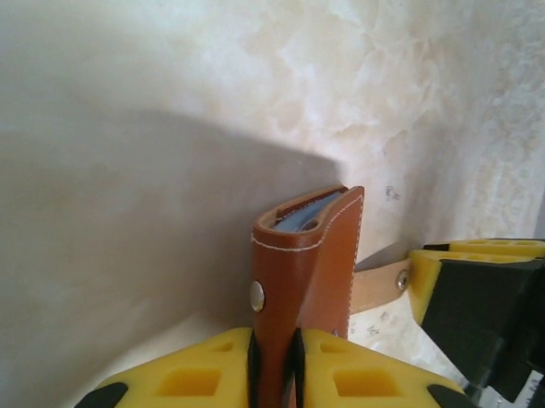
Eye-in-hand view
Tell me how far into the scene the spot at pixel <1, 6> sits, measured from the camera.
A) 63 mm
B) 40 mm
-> A)
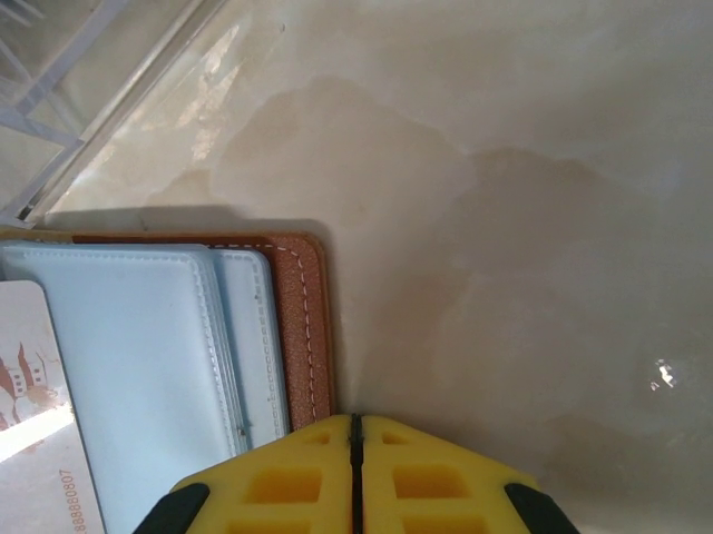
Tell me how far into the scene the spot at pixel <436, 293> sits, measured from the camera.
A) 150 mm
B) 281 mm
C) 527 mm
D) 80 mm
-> D)
